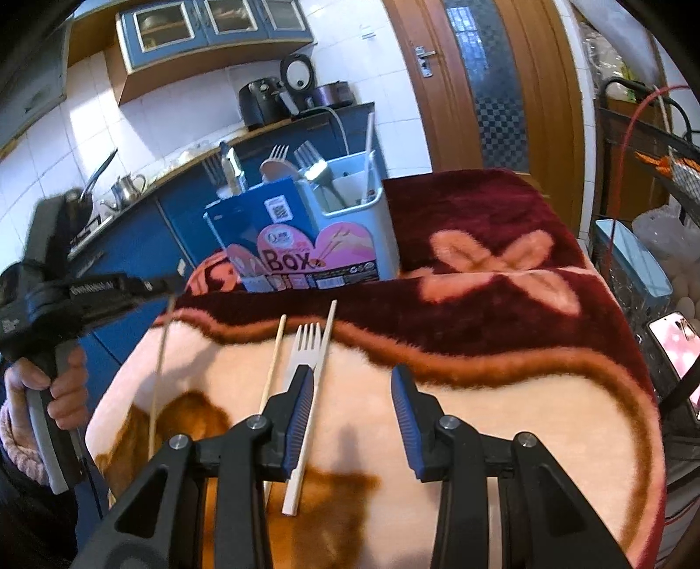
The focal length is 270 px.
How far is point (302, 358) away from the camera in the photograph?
0.203 metres

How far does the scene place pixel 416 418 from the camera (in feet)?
0.271

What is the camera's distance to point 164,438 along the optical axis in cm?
17.6

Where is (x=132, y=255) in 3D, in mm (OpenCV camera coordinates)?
(-604, -133, 552)

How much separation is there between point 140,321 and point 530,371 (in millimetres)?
865

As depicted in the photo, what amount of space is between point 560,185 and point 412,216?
1.254 metres

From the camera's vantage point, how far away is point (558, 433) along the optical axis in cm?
10.3

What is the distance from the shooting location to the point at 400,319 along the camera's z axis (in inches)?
8.12

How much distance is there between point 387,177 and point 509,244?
1.455 metres

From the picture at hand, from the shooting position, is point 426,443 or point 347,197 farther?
point 347,197

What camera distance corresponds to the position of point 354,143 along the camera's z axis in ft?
3.961

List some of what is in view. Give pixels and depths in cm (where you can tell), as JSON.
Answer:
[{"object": "white chopstick", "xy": [312, 403]}, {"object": "wire rack", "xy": [675, 191]}, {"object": "white plastic fork", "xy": [306, 346], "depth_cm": 21.3}]

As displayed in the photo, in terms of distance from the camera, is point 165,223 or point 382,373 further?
point 165,223

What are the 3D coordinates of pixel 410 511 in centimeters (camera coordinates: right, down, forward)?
(3.0, 10.4, 10.3)

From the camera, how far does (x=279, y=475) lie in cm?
6.6

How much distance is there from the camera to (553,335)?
14.8 centimetres

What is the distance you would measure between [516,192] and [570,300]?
8.94 inches

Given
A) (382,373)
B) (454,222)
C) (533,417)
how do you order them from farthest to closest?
1. (454,222)
2. (382,373)
3. (533,417)
